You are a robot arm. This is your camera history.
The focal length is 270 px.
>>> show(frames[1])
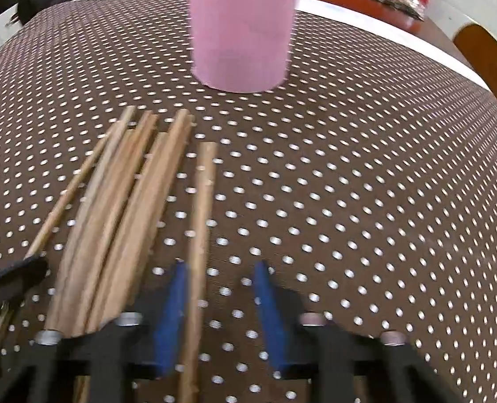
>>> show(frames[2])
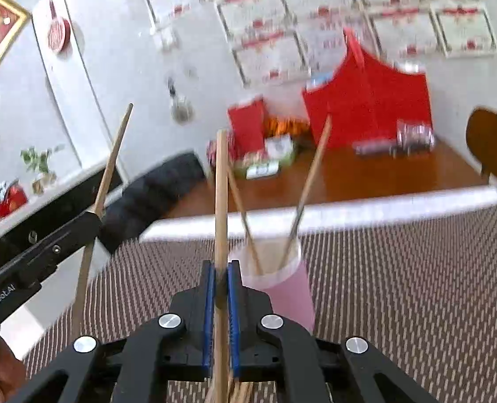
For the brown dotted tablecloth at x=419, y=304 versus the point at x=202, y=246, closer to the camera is the brown dotted tablecloth at x=419, y=304.
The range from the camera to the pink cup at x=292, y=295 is 258 mm.
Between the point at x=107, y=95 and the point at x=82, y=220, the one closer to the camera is the point at x=82, y=220.
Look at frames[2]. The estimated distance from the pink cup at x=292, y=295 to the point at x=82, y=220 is 201 mm.
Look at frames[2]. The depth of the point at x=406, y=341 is 231 mm.
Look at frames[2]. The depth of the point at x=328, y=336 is 277 mm.
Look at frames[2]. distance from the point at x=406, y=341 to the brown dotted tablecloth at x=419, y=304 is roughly 55 mm
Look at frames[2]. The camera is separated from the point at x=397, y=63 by 786 mm.
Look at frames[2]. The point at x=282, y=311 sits 259 mm from the camera.
